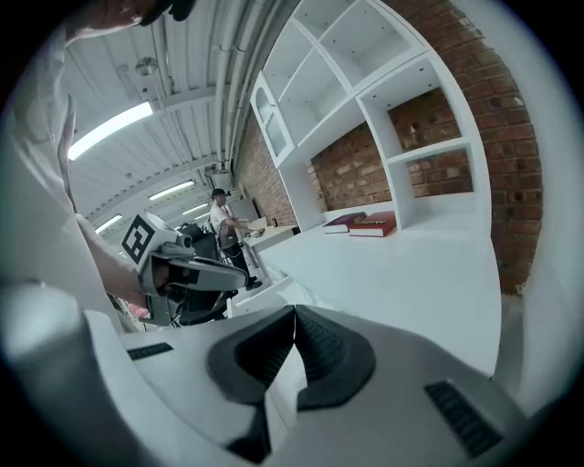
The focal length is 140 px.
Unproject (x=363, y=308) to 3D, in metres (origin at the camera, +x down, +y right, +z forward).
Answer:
(0.133, 0.127, 0.220)

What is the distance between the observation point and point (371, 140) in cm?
60.2

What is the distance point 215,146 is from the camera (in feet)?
8.497

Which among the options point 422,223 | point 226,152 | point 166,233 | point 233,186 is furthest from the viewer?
point 233,186

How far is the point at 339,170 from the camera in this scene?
877mm

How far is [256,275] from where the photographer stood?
2.596m

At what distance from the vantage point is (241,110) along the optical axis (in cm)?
154.1

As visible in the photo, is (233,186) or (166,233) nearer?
(166,233)

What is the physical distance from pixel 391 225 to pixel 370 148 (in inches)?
18.79

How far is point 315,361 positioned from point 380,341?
0.050 meters

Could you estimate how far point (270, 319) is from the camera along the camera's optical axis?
7.9 centimetres

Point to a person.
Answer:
[223, 219]

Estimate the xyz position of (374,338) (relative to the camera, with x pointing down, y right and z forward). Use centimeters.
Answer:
(5.2, 4.0, 5.4)

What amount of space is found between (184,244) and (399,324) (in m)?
0.365

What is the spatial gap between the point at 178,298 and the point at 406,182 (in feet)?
2.477

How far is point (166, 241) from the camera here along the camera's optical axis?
0.156 meters

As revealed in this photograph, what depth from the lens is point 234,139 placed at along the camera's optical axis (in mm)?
2054

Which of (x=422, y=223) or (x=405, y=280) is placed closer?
(x=405, y=280)
